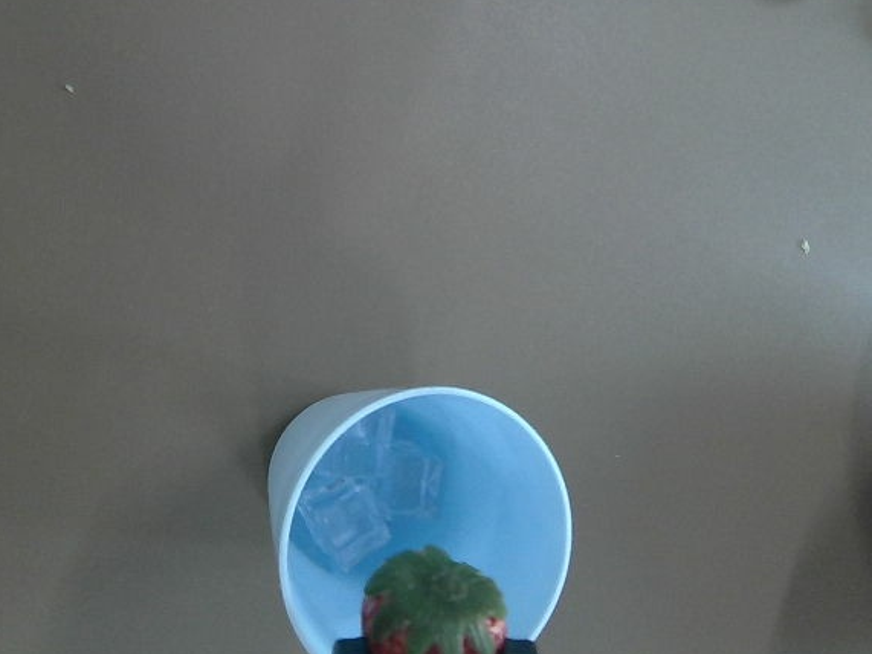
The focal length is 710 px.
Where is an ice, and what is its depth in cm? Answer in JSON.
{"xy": [341, 511], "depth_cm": 24.0}
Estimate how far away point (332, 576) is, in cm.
23.2
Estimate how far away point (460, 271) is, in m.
0.269
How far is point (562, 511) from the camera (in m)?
0.189
